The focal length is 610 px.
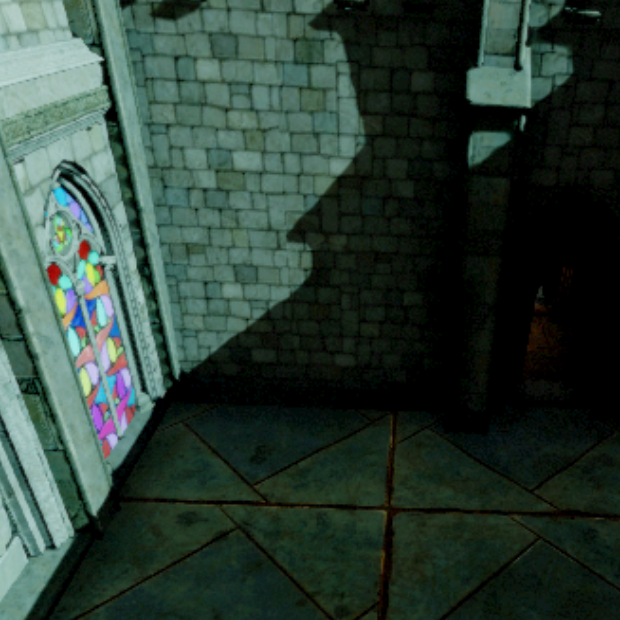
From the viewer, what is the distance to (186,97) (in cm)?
949

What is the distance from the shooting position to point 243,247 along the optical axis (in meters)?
10.2

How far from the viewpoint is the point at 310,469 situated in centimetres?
945

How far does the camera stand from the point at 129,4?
30.0 ft

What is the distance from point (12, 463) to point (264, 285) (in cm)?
442

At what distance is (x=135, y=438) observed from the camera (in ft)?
33.5

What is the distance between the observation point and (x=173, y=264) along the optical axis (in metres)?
10.5

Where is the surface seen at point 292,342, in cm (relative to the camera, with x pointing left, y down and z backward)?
(21, 61, -1073)

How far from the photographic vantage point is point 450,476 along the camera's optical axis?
903 centimetres

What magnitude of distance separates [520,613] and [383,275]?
5.50m

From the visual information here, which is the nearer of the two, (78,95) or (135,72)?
(78,95)

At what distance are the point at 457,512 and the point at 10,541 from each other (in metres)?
5.70

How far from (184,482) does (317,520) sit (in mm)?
2181

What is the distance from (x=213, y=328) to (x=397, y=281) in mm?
3266

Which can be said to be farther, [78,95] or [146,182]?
[146,182]

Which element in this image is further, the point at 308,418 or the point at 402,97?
the point at 308,418

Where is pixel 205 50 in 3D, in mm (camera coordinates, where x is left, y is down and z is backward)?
(1301, -3486, -9199)

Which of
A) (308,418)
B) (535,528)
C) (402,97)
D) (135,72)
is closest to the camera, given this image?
(535,528)

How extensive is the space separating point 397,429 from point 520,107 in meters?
5.38

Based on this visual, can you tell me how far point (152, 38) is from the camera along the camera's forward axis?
928 centimetres

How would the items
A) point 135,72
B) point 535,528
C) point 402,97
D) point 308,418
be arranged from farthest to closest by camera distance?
point 308,418, point 135,72, point 402,97, point 535,528

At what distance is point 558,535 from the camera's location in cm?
778

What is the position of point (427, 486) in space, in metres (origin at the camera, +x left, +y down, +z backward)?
(-1.81, 2.72, -8.89)
